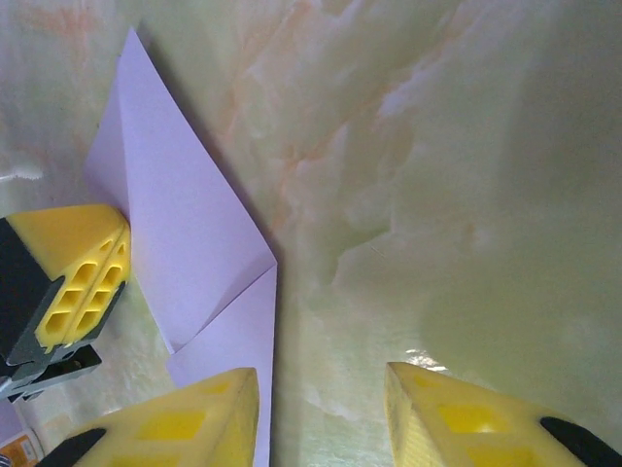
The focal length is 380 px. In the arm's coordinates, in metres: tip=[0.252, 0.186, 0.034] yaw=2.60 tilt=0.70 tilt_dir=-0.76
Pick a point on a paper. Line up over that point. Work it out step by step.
Paper: at (204, 263)
Where the gripper would land: (369, 342)
Offset right in the image ≈ -0.073 m
Offset up in the image ≈ 0.010 m
Image right, in the arm's axes = (cos(yaw), sin(yaw)) = (cos(2.60), sin(2.60)) = (-0.857, 0.516)
Image up, in the arm's axes = (-sin(yaw), cos(yaw)) = (-0.516, -0.857)
Move = offset right × image right + offset up × image up = -0.073 × (-0.857, 0.516) + 0.010 × (-0.516, -0.857) = (0.057, -0.046) m
New position = tip + move = (0.252, 0.186) + (0.057, -0.046) = (0.309, 0.140) m
Length of the move = √(0.057² + (-0.046)²) = 0.073 m
Lined up before the move (within 0.02 m)? 0.073 ≥ 0.02, so no
